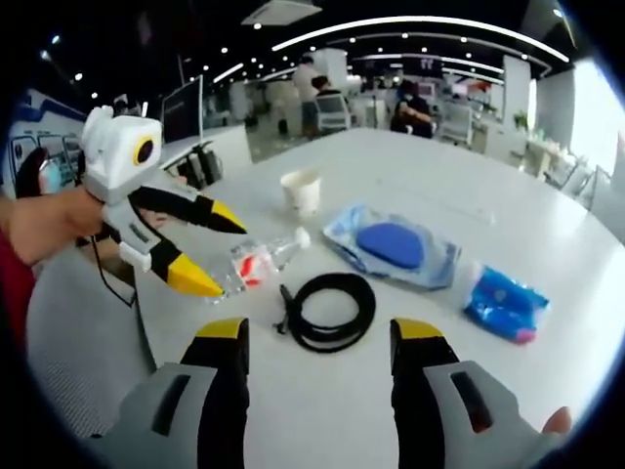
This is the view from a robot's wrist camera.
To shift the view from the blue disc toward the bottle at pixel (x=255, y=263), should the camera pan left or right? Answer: left
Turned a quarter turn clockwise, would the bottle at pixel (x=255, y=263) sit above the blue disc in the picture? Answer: yes
